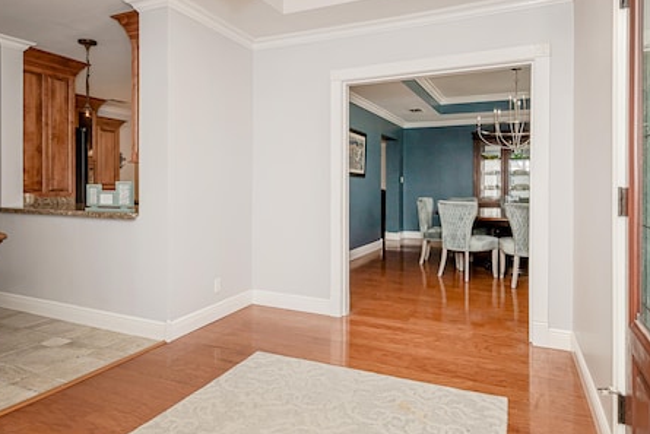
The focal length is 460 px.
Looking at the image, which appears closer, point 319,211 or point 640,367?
point 640,367

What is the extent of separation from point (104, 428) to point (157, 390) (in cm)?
41

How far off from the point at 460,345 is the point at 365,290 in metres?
1.80

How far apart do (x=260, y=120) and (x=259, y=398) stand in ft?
8.52

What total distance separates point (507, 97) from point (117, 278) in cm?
647

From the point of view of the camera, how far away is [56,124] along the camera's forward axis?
4.53 meters

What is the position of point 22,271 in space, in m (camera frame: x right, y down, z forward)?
(-2.62, 0.47, 3.93)

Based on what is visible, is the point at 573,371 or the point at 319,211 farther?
the point at 319,211

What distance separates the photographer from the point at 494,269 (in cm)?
573

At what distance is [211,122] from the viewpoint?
3676 millimetres

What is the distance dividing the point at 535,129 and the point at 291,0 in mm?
2054

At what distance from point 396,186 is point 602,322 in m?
7.46

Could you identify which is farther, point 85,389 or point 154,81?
point 154,81

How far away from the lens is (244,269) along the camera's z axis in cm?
423

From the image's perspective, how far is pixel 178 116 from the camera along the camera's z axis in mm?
3296

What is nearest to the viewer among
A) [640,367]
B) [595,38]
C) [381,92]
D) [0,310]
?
[640,367]

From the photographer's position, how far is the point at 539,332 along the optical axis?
11.0 feet

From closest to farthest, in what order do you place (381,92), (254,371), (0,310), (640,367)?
(640,367) → (254,371) → (0,310) → (381,92)

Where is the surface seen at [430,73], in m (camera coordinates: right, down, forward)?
(0.83, -1.14, 3.65)

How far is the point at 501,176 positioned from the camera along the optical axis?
9.11m

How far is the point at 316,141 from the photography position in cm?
404

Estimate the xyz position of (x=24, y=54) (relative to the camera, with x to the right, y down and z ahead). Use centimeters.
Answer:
(-286, -154, 422)

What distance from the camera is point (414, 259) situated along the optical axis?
7.19m
